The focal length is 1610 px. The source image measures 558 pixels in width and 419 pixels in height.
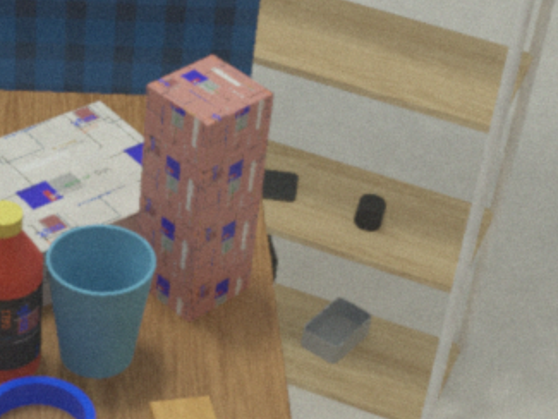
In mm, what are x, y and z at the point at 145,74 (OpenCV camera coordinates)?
(-143, -144, 1715)

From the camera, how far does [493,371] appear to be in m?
2.619

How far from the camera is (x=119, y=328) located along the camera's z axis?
1.276 m

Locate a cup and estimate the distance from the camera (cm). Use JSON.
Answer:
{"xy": [98, 318], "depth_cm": 125.9}

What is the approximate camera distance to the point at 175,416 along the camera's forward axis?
1207 mm

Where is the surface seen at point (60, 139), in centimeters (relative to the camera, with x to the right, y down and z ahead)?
(-19.8, -6.3, 145.9)

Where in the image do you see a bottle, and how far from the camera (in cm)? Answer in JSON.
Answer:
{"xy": [2, 297], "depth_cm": 123.8}

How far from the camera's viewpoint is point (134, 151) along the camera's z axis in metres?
1.457

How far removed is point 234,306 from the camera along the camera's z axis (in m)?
1.402

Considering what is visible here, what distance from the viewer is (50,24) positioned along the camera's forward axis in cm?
166.6

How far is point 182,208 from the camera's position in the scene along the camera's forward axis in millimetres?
1318

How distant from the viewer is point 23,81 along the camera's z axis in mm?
1706

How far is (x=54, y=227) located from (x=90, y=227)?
6.7 cm
